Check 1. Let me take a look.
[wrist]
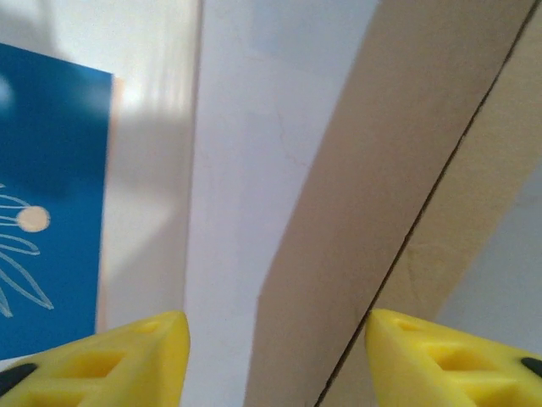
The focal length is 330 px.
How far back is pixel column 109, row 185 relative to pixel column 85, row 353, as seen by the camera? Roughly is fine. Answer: About 45 centimetres further away.
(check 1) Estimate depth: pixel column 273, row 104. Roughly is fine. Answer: 40 centimetres, roughly.
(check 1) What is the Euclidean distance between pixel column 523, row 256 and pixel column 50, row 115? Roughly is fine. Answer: Somewhere around 56 centimetres.
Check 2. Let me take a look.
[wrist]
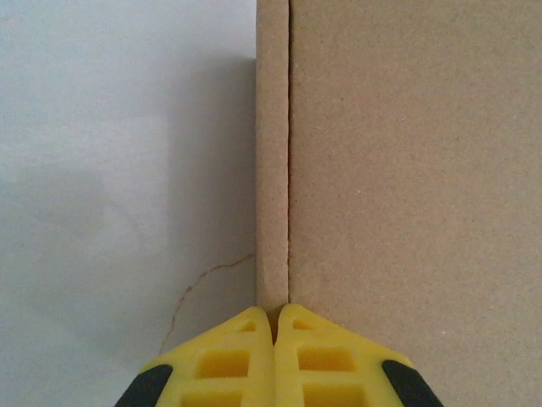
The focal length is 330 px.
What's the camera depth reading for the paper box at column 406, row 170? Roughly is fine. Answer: Somewhere near 10 centimetres.
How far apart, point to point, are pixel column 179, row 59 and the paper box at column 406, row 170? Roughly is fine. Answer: Straight line: 8 centimetres.
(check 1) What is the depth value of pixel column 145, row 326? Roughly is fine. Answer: I'd estimate 9 centimetres.
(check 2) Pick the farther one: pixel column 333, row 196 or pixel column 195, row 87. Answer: Pixel column 195, row 87 is more distant.
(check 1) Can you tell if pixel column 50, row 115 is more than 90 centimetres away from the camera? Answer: no
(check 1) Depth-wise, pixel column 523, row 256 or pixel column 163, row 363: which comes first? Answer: Going with pixel column 163, row 363.
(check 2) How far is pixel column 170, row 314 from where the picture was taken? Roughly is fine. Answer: It's 12 centimetres away.
